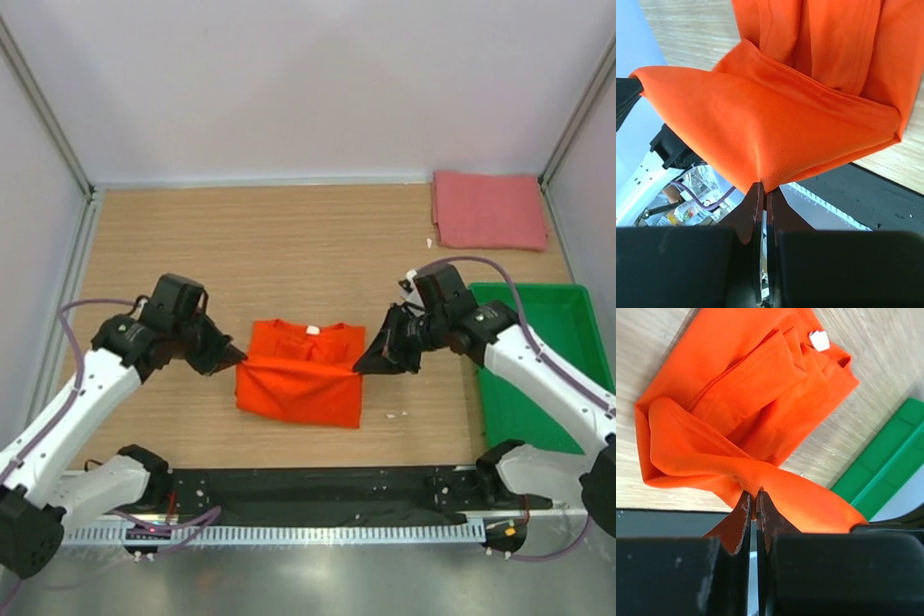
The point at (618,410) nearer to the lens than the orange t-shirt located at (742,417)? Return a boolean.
true
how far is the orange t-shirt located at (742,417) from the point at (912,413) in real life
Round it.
Estimated: 40 cm.
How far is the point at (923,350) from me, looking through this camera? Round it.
The point at (923,350) sits about 46 cm away.
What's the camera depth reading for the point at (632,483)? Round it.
Around 27 cm.
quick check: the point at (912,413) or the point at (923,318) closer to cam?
The point at (923,318), by the look of it.
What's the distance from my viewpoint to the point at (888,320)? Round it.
It's about 36 cm away.
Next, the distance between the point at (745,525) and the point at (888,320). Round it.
~39 cm
